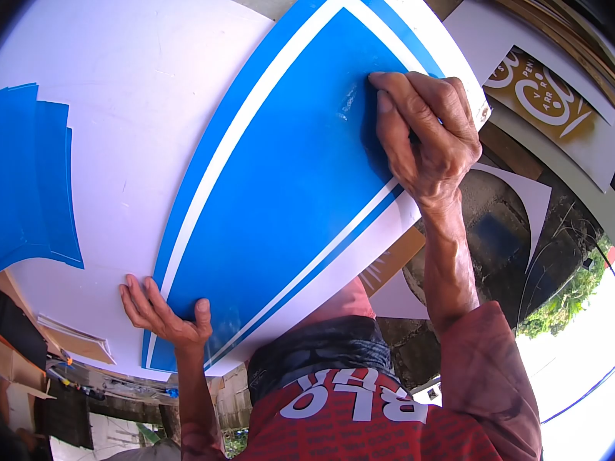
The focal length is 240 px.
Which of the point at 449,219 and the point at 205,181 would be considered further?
the point at 449,219

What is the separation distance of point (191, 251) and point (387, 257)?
3.008 feet

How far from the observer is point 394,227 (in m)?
0.296

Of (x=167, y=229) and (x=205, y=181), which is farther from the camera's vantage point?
(x=167, y=229)

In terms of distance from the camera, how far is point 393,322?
0.928 meters

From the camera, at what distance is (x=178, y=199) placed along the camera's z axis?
182mm

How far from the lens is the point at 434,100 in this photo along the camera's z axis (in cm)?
12.1

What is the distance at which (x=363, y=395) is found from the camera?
0.206 meters

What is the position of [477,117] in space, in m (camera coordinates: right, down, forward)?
(0.199, -0.136, 0.201)

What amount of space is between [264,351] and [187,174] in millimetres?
442

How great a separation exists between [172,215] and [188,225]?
19mm

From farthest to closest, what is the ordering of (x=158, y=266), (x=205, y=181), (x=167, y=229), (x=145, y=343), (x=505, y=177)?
(x=505, y=177)
(x=145, y=343)
(x=158, y=266)
(x=167, y=229)
(x=205, y=181)

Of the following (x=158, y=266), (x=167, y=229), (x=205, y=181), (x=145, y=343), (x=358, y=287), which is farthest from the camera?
(x=358, y=287)

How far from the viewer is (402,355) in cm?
84.6

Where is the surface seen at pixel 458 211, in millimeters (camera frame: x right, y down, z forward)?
(164, -21, 219)

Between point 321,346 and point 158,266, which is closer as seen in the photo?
point 158,266

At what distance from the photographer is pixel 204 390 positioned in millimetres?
314

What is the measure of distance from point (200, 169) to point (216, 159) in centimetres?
1.5

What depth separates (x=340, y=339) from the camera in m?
0.457

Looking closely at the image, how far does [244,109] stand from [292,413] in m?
0.290

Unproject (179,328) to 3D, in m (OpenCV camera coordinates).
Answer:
(-0.180, 0.135, 0.275)

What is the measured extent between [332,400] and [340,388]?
0.024m

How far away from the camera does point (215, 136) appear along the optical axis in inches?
6.09
